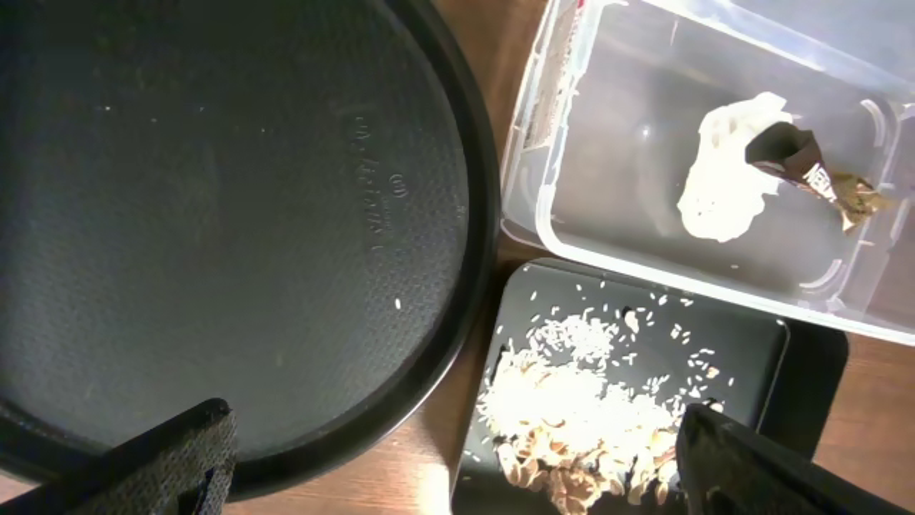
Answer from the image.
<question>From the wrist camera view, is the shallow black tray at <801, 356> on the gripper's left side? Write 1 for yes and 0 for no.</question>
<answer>0</answer>
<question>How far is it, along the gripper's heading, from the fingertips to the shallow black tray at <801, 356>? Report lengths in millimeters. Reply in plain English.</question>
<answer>224 mm from the fingertips.</answer>
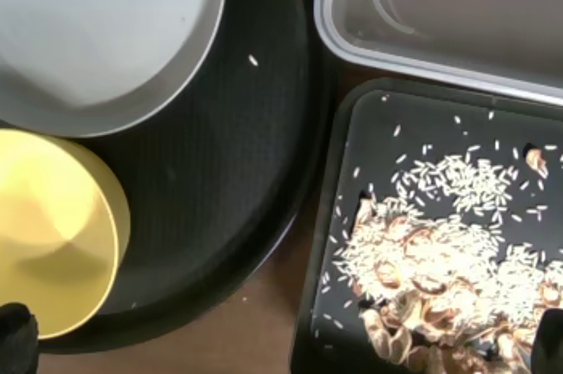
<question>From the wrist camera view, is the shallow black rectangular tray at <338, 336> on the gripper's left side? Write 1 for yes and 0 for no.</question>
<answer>0</answer>
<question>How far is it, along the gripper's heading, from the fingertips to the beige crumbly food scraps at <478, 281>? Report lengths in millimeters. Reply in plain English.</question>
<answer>173 mm from the fingertips.</answer>
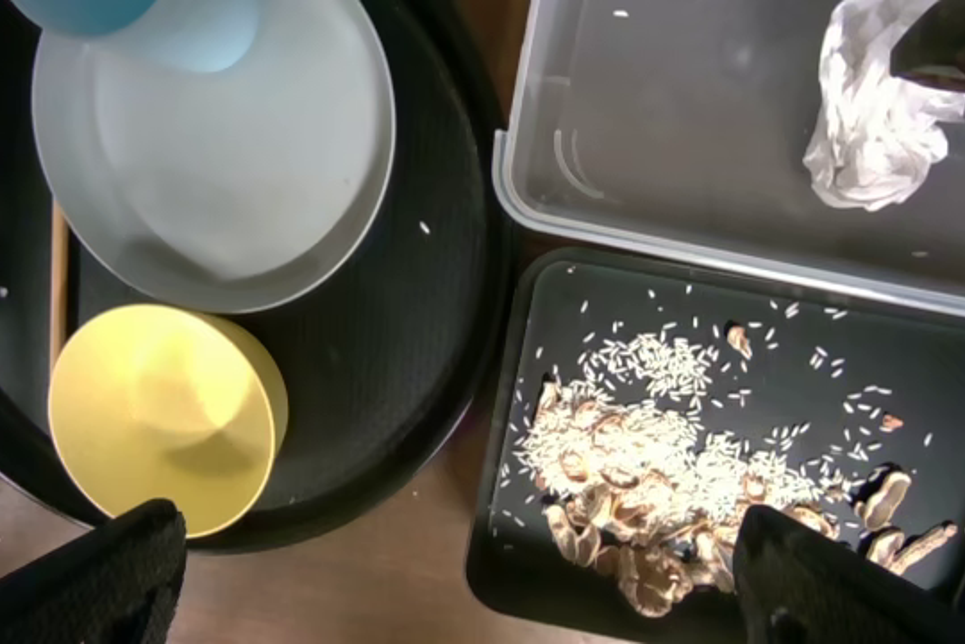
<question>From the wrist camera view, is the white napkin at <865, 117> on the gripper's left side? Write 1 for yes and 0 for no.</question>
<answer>0</answer>
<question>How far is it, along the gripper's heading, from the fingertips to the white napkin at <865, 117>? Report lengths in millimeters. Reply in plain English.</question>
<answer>169 mm from the fingertips.</answer>
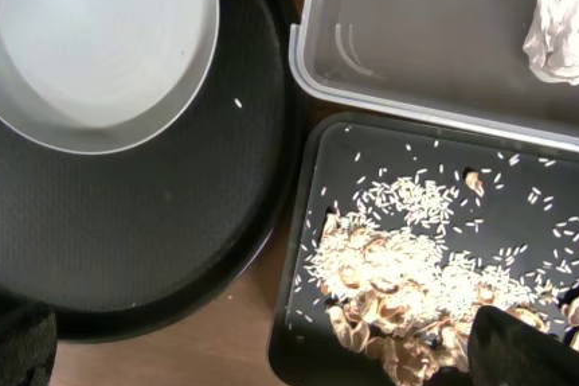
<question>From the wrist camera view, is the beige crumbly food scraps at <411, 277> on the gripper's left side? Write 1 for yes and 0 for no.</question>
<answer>0</answer>
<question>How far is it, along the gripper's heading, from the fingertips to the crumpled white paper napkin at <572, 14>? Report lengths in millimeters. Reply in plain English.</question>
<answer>167 mm from the fingertips.</answer>
